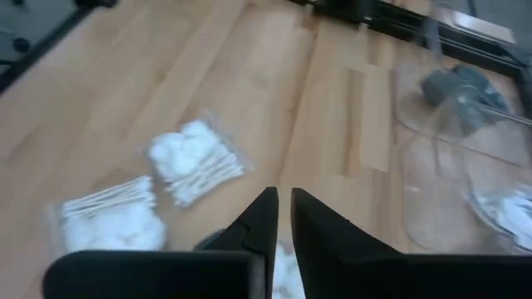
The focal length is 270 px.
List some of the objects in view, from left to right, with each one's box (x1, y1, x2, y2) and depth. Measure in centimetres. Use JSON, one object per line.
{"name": "clear plastic bag", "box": [45, 176, 166, 257], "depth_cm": 24.0}
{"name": "white cotton ball", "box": [62, 217, 94, 252], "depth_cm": 22.9}
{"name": "white cotton ball", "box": [89, 236, 127, 250], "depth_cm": 22.7}
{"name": "white cotton ball", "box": [92, 205, 128, 237], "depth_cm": 23.7}
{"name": "white cotton ball", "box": [115, 202, 153, 238], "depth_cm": 24.4}
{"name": "white cotton ball", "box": [127, 215, 166, 251], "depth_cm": 24.0}
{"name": "clear plastic bag", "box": [149, 112, 253, 207], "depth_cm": 28.3}
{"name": "white cotton ball", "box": [149, 144, 170, 163], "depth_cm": 27.8}
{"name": "white cotton ball", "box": [152, 132, 184, 145], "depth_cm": 28.7}
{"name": "white cotton ball", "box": [155, 163, 179, 182], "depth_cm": 27.4}
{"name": "white cotton ball", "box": [171, 152, 199, 176], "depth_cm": 27.8}
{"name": "white cotton ball", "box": [181, 120, 209, 136], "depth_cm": 30.4}
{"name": "clear plastic bag", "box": [272, 238, 305, 299], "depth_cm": 24.0}
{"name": "white cotton ball", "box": [273, 244, 288, 289], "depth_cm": 24.5}
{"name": "white cotton ball", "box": [286, 253, 298, 271], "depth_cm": 25.4}
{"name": "clear plastic bag", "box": [394, 18, 532, 254], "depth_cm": 40.1}

